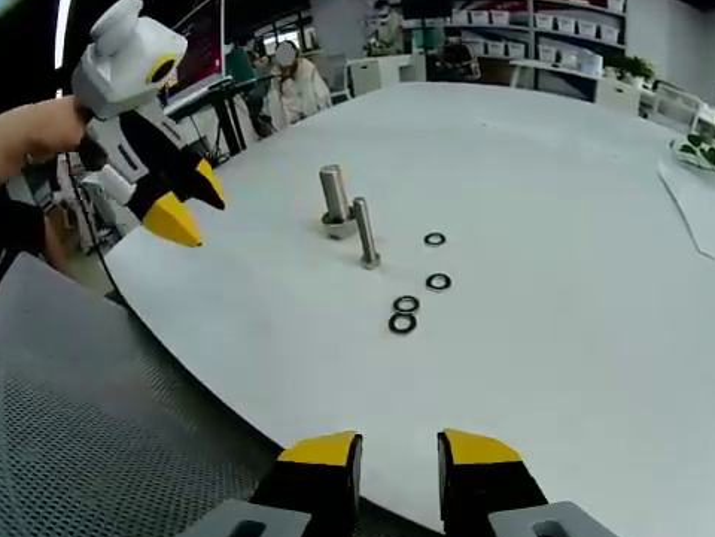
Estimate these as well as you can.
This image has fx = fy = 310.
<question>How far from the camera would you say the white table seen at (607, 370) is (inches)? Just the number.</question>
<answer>5.8</answer>
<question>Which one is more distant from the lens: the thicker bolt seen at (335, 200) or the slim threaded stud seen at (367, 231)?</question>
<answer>thicker bolt</answer>
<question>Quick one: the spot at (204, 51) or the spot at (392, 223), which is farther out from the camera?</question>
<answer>spot at (204, 51)</answer>
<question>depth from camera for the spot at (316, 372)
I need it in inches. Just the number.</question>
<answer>7.7</answer>
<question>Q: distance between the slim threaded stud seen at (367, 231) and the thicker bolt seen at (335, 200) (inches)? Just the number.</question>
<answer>2.3</answer>
